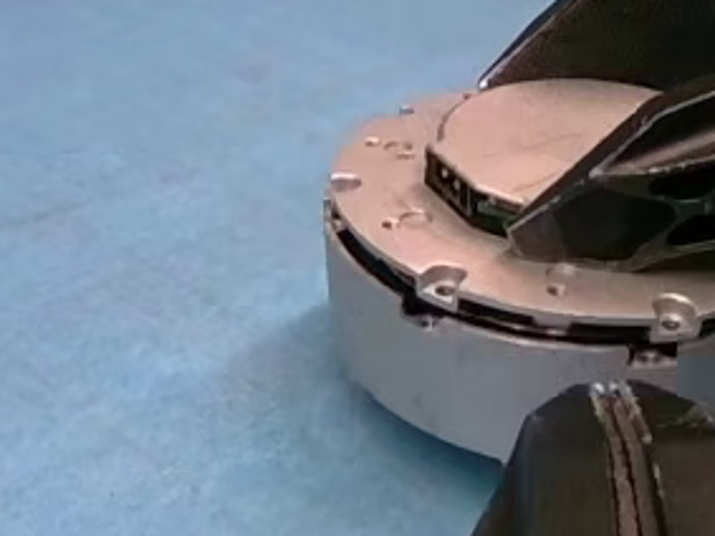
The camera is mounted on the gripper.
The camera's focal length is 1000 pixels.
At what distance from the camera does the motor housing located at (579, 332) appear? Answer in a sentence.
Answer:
The motor housing located at (579, 332) sits 13.8 cm from the camera.
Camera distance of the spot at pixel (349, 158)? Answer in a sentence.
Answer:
The distance from the camera to the spot at pixel (349, 158) is 17.7 cm.
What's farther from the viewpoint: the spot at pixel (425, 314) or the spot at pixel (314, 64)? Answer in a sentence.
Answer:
Depth comparison of the spot at pixel (425, 314) and the spot at pixel (314, 64): the farther is the spot at pixel (314, 64).
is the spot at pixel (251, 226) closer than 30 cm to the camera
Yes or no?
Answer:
Yes
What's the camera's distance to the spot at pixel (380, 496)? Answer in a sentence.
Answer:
In camera coordinates, the spot at pixel (380, 496) has a depth of 15.6 cm.
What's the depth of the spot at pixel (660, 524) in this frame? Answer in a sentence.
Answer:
From the look of it, the spot at pixel (660, 524) is 7.0 cm from the camera.
